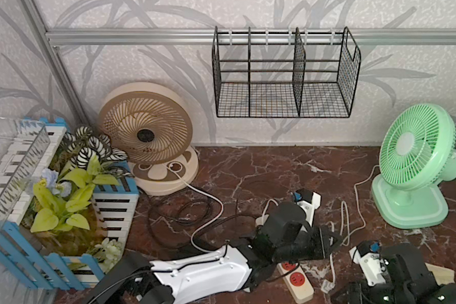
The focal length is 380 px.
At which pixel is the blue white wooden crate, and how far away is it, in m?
(50, 212), 0.756 m
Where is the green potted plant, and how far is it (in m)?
(70, 221), 0.751 m
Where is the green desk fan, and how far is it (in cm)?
(420, 151), 85.7 cm
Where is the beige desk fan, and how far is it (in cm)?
(149, 125), 93.8 cm
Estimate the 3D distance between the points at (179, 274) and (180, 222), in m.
0.540
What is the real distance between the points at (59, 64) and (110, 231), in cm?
46.5
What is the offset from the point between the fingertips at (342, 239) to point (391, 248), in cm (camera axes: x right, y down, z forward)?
6.2, -0.4, -12.7
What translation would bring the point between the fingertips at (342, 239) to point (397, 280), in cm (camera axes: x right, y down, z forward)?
6.4, 4.6, -15.5
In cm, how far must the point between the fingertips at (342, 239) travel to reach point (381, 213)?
28.6
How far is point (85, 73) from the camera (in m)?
1.061
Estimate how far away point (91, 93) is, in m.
1.114
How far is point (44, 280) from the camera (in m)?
0.898
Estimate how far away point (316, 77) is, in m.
1.091
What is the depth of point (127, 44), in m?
1.001
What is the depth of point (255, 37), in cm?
97.2
